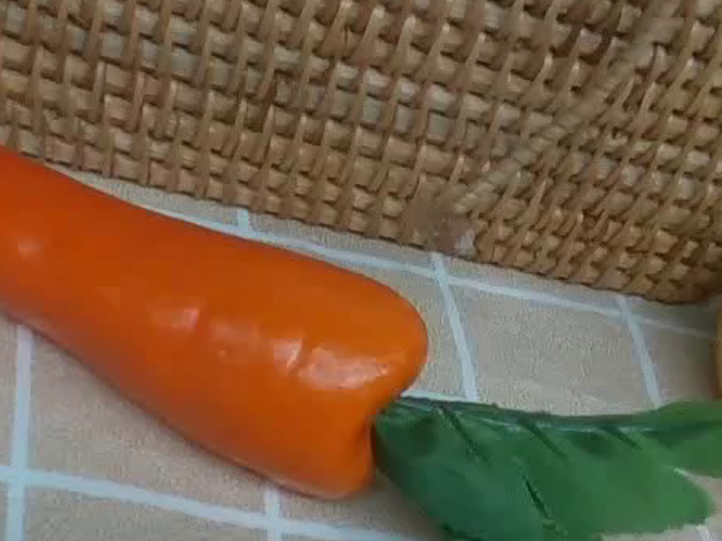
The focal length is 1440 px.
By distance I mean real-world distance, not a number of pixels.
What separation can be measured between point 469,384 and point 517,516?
2.66 inches

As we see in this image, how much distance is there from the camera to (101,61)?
291mm

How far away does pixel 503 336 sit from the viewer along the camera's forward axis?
33.1 cm

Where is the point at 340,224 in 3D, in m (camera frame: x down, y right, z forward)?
(-0.010, -0.005, 0.332)

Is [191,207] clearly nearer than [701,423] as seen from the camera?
No

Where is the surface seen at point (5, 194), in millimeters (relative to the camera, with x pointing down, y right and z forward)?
(-14, -65, 259)

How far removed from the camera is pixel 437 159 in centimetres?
32.1

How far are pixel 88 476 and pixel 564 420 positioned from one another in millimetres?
85

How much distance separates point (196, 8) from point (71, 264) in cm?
6.2

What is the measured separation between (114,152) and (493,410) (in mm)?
102

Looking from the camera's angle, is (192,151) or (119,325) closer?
(119,325)

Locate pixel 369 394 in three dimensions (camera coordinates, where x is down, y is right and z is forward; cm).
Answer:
(2.1, 0.1, 25.1)

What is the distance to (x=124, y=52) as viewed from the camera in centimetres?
29.0

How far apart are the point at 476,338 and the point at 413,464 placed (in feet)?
0.254

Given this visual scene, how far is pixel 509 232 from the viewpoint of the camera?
0.340 m

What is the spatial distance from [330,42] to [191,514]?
101 millimetres

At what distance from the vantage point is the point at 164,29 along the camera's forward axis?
0.288 meters

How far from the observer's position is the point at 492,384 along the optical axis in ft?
1.042

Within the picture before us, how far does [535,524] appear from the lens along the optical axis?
9.83 inches

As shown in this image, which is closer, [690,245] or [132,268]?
[132,268]

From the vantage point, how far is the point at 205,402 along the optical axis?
251 mm
